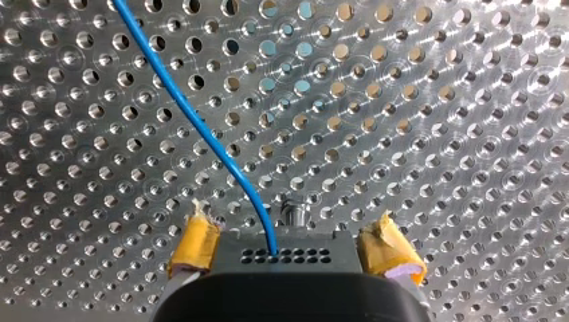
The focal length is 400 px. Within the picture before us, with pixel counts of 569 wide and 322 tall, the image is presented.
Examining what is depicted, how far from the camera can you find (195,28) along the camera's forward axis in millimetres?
218

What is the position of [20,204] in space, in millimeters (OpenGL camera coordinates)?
(-175, -21, -268)

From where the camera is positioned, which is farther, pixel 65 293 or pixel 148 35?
pixel 65 293

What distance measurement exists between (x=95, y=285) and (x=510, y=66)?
0.992ft

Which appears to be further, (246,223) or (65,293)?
(65,293)

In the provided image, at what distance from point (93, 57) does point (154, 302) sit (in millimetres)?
177

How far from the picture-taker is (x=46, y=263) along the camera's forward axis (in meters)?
0.287

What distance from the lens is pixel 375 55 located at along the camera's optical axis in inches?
8.63

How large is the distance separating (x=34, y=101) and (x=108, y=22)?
68 millimetres

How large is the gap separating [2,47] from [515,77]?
0.933 feet

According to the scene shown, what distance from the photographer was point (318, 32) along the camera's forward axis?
0.216 meters

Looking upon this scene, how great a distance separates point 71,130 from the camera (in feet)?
0.803

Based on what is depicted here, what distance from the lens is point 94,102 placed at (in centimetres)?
23.7

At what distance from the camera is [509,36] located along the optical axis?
0.696 feet

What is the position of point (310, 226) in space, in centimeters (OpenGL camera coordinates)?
(1.6, -3.5, -26.6)

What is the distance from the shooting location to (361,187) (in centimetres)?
25.6

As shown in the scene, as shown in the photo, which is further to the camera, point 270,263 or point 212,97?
point 212,97

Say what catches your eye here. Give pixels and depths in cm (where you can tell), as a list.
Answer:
- black connector (289, 250): 10.7 cm
- blue cable (203, 124)
